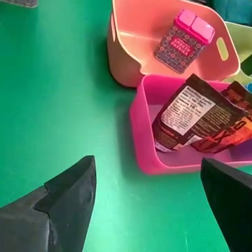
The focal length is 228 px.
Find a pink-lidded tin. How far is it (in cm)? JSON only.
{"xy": [183, 38], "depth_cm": 35.3}
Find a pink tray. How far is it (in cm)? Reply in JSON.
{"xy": [146, 133], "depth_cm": 27.4}
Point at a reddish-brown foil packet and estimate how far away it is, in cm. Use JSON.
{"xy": [209, 115], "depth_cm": 27.0}
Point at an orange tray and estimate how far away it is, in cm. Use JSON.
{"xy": [135, 59], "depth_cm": 28.5}
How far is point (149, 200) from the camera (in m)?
0.30
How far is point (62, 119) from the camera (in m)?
0.30
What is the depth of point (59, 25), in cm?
36.4
